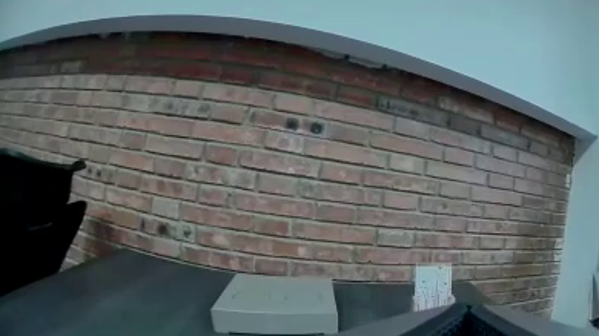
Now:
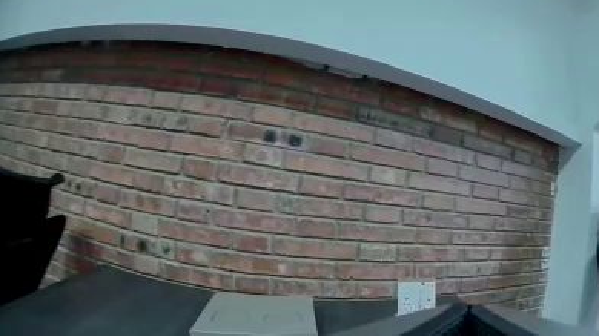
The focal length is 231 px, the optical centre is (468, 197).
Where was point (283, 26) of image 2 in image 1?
[305, 17]
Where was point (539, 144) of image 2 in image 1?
[556, 136]
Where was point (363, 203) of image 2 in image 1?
[382, 189]
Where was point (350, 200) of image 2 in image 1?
[370, 186]
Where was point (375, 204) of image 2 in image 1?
[393, 191]
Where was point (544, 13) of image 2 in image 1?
[561, 5]
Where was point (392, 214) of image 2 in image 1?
[410, 200]
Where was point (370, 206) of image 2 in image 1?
[389, 192]
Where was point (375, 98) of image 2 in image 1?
[394, 88]
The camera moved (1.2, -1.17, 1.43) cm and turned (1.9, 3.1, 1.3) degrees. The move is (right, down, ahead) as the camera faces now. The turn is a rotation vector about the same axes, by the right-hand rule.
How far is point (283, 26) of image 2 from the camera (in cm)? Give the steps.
Same point in image 1: (305, 17)
Lens distortion: too large to triangulate
Depth ≈ 39.5 cm
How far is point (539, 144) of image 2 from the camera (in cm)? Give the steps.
Same point in image 1: (556, 136)
Lens distortion: small
With the camera's turn undone = (556, 136) rotated by (-1.9, -3.1, -1.3) degrees = (540, 143)
Disparity in x = 540 − 539 = 1 px, too small to triangulate
Depth ≈ 100.8 cm
